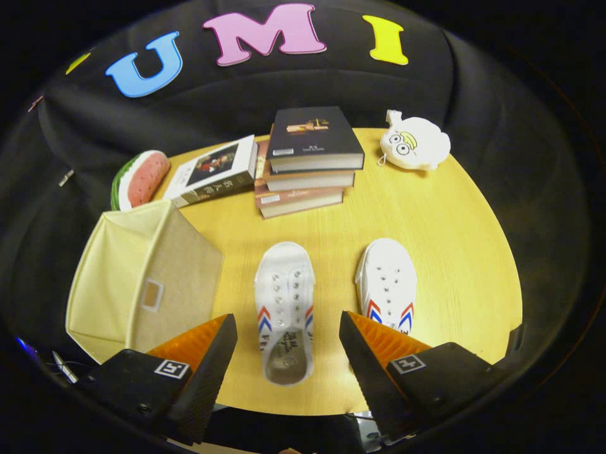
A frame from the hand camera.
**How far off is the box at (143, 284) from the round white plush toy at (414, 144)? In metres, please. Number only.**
0.58

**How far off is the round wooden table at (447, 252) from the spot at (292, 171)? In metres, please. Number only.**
0.34

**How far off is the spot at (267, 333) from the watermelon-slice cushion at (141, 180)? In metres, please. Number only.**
0.57

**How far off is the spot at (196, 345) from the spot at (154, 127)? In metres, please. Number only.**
0.89

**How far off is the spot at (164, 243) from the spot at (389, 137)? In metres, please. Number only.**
0.54

